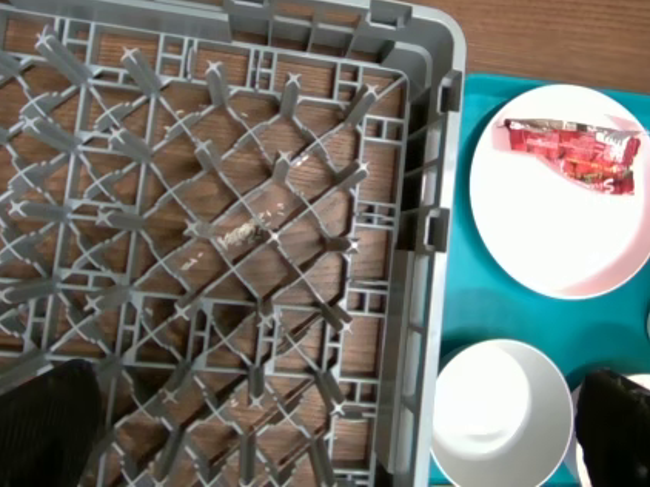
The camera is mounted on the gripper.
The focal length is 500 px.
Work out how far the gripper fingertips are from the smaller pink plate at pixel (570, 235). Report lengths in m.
approx. 0.409 meters
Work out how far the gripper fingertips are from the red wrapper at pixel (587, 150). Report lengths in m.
approx. 0.411 meters
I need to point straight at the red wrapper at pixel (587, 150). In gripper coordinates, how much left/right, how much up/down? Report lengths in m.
0.215 meters to the right, 0.072 meters down
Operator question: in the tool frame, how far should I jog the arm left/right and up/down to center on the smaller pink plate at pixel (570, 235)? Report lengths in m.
0.206 meters to the right, 0.144 meters down
